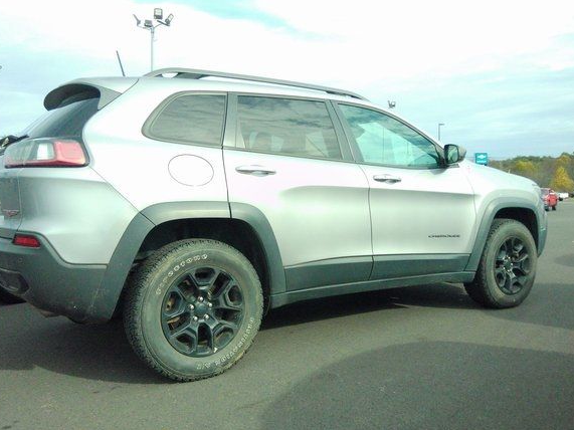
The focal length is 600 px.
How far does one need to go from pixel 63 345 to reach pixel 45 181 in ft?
5.61

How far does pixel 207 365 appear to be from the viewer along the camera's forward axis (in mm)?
3675

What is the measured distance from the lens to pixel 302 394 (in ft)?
11.4

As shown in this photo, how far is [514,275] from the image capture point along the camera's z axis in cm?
551

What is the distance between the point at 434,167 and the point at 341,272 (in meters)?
1.39

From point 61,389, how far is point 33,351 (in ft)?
3.09

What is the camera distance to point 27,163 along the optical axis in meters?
3.46

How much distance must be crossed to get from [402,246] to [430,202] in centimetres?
47

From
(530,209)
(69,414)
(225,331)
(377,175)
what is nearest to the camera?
(69,414)

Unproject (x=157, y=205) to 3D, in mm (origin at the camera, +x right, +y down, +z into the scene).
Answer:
(-757, -55, 3484)

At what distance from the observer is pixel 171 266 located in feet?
11.6

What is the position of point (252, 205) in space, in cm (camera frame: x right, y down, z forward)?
(-22, -6, 382)

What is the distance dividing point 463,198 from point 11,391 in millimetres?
3700

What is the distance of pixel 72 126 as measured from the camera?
361cm

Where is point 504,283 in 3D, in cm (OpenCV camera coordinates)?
(200, 63, 546)

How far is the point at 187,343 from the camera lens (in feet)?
12.1

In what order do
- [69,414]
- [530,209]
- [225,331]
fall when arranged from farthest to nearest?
[530,209] > [225,331] > [69,414]

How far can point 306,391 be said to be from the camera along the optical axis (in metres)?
3.51

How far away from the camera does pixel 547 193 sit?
4098 cm

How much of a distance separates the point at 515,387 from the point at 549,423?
495 millimetres

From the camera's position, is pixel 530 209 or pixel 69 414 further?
pixel 530 209

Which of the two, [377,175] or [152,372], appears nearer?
[152,372]
